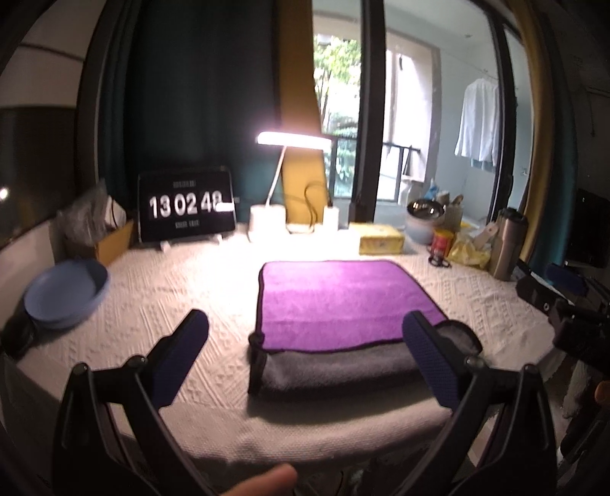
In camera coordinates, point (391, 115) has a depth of 247.8 centimetres.
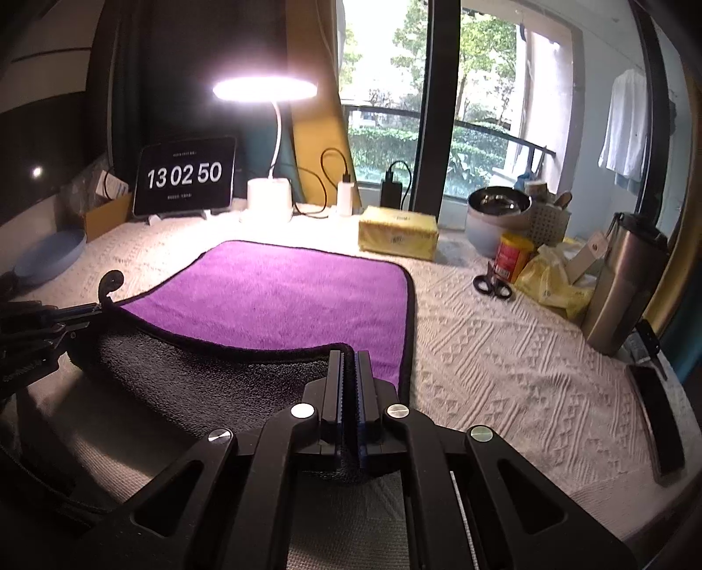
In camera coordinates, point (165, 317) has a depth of 23.9 centimetres.
